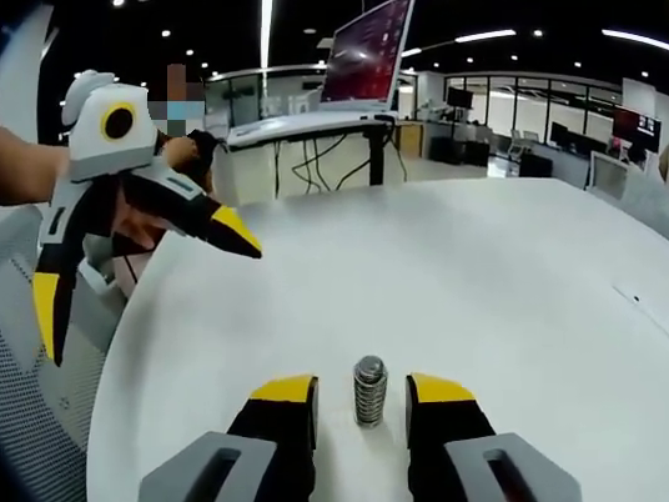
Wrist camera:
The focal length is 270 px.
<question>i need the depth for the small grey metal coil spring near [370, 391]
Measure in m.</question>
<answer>0.106 m</answer>
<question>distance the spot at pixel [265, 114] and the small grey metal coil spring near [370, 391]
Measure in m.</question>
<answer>5.939 m</answer>
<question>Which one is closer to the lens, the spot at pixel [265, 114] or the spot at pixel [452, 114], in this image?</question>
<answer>the spot at pixel [452, 114]</answer>
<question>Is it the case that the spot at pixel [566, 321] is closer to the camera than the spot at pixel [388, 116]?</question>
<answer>yes</answer>
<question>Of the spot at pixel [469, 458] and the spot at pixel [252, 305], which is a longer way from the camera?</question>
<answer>the spot at pixel [252, 305]</answer>
